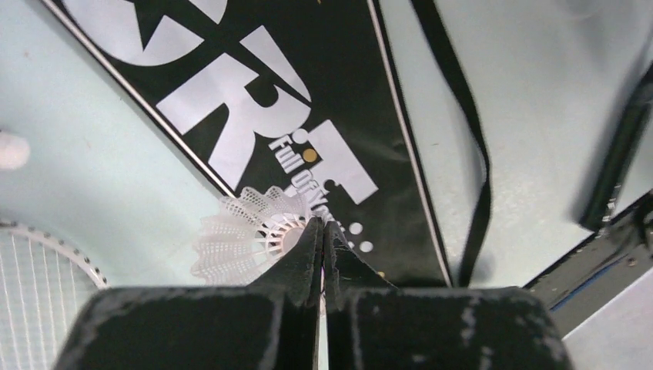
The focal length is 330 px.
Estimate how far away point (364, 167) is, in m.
0.307
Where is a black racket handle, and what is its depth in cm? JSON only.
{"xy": [635, 116], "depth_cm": 38.4}
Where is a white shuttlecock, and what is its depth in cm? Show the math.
Location: (15, 146)
Edges: (15, 136), (15, 169)
Apparent size = 169 - 136 = 33 px
Real size ~ 2.4 cm
Distance = focal length * real size / apparent size = 330 * 2.4 / 33 = 24.0 cm
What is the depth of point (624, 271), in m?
0.470
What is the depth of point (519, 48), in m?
0.330
